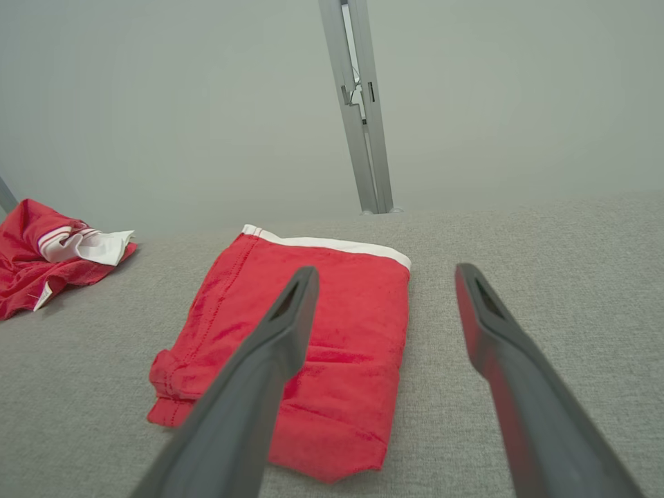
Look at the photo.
sensor-to-pixel (x=266, y=104) distance: 0.713 m.
pixel (x=252, y=371) / pixel (x=173, y=89) distance: 0.821 m.
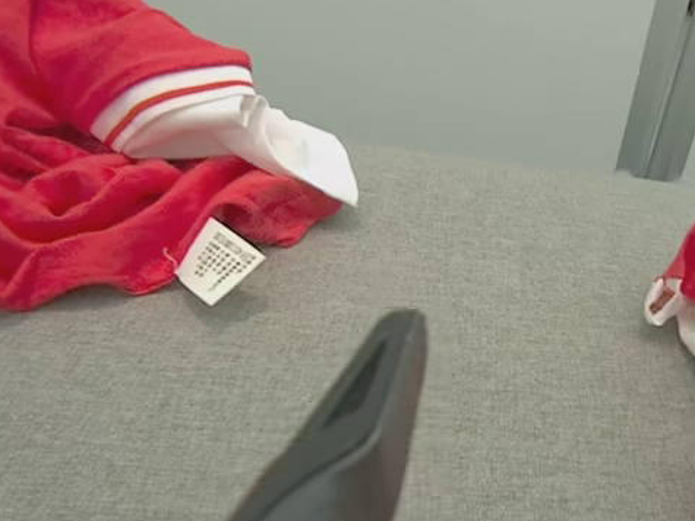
sensor-to-pixel (x=423, y=128) distance: 0.748 m.
pixel (x=192, y=517) / pixel (x=423, y=128) distance: 0.585 m.
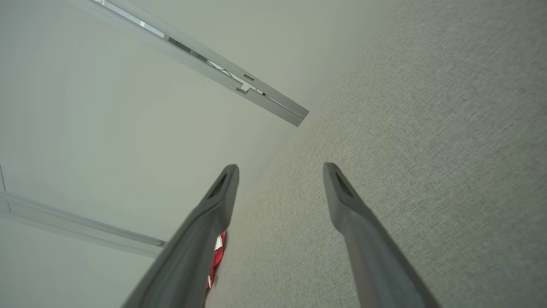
sensor-to-pixel (x=372, y=53) distance: 0.324 m.
pixel (x=372, y=53) / pixel (x=247, y=184) distance: 0.744 m.
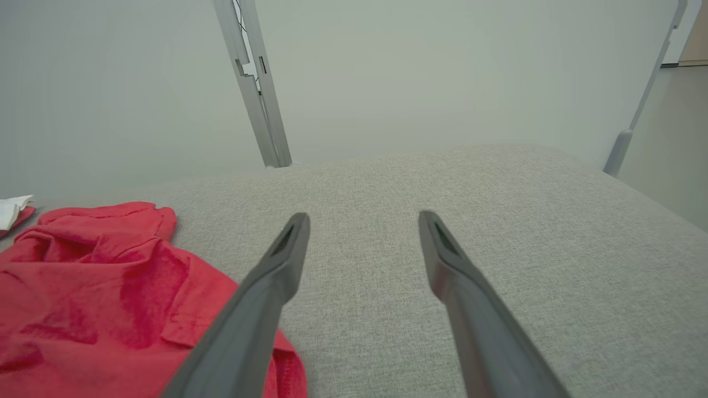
sensor-to-pixel (x=341, y=258) distance: 0.242 m.
pixel (x=428, y=361) / pixel (x=557, y=321) distance: 0.095 m.
